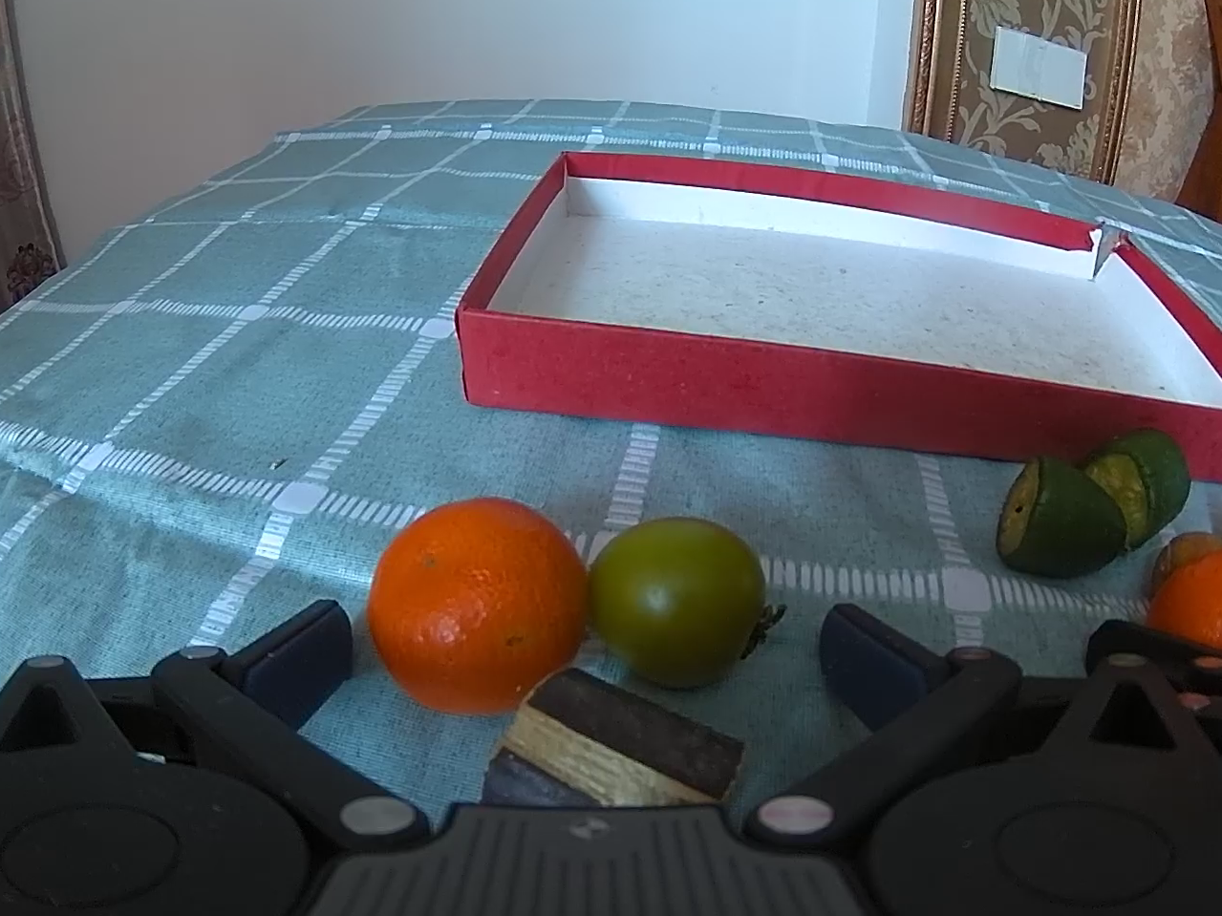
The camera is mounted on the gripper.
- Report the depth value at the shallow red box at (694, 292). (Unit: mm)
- Roughly 286 mm
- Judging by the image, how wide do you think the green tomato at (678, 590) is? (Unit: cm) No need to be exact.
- Roughly 3 cm
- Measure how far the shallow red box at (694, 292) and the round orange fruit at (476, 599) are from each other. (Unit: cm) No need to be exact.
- Roughly 20 cm
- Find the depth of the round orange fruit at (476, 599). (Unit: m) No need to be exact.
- Roughly 0.12 m
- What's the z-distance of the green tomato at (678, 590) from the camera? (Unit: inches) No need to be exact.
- Roughly 5 in
